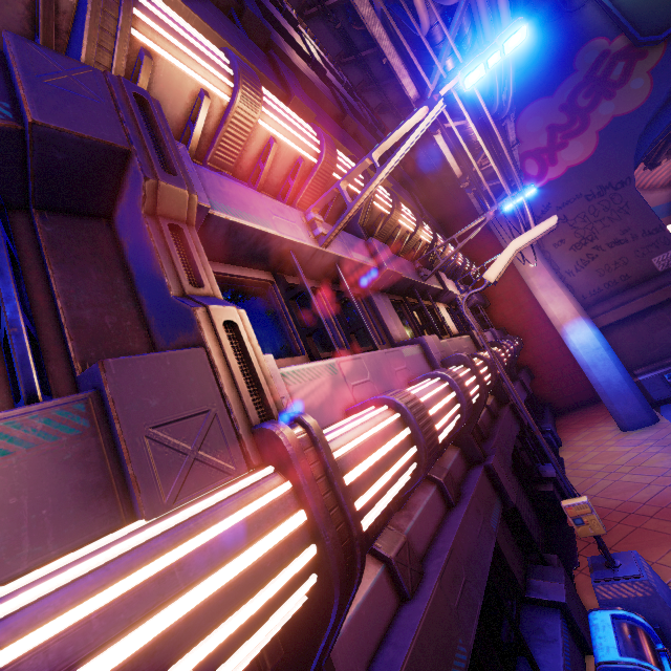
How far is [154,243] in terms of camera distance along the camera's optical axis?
222 cm

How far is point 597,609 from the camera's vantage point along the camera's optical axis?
4.33m

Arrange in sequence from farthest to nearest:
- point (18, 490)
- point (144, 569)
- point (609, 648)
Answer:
point (609, 648) → point (18, 490) → point (144, 569)

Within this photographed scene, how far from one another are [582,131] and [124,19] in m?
19.6

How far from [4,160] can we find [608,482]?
523 inches

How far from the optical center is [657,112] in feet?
52.0

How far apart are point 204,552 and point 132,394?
77 centimetres

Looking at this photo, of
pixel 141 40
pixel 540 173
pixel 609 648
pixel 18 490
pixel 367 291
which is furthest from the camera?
pixel 540 173

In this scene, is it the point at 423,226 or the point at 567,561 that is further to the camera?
the point at 423,226

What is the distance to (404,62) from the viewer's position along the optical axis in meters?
8.16

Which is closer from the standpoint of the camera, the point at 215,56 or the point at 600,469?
the point at 215,56

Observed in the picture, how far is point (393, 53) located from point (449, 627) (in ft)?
29.7

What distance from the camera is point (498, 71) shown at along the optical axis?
6070 millimetres

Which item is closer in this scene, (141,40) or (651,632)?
(141,40)

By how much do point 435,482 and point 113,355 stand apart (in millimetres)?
4358

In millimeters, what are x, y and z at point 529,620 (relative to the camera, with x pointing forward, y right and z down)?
(5191, 3009, 4405)

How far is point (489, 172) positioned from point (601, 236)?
22.0ft

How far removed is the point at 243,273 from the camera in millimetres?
4109

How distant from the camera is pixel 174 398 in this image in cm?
170

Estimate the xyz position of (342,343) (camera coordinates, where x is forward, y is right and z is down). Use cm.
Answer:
(534, 11, 13)

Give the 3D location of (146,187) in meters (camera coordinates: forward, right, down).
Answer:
(2.25, -1.27, -1.00)

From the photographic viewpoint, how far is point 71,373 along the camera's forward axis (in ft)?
6.66

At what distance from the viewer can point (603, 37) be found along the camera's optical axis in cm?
1509
